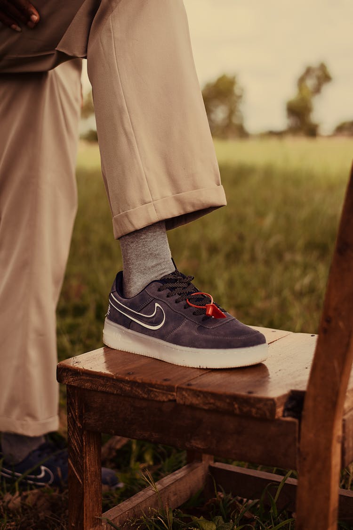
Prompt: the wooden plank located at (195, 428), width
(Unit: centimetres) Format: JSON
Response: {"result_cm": 6.8}

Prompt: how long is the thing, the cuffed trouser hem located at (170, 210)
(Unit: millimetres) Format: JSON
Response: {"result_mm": 209}

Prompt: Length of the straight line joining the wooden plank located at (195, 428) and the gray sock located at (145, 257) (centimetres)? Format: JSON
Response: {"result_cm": 34.1}

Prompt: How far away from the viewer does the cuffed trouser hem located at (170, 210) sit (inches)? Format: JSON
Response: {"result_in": 64.8}

